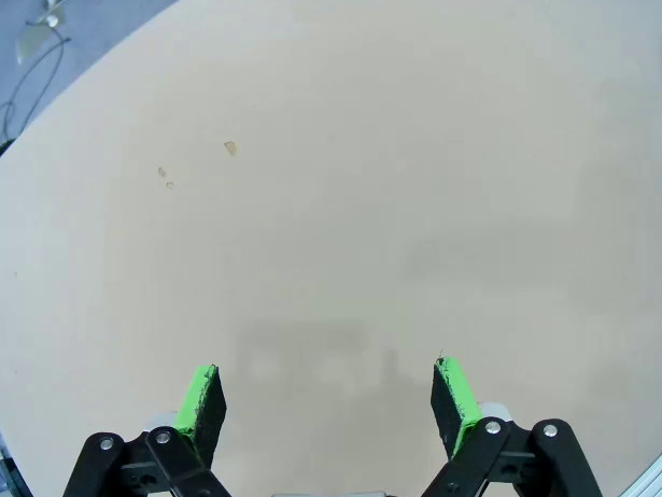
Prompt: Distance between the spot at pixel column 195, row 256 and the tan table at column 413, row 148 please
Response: Close to 16.8 cm.

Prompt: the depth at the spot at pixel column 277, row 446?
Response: Looks like 22.9 cm.

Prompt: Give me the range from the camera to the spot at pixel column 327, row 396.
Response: Depth: 23.4 cm.

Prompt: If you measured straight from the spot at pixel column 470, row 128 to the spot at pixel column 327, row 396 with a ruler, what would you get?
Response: They're about 21.1 cm apart.

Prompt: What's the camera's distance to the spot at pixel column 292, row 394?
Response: It's about 23.6 cm away.

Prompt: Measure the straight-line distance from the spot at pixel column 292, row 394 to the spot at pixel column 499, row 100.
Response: I get 26.1 cm.

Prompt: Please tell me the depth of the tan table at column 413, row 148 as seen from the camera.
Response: Somewhere near 26.3 cm.

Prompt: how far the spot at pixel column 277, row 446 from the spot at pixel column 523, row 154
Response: It's about 26.7 cm.

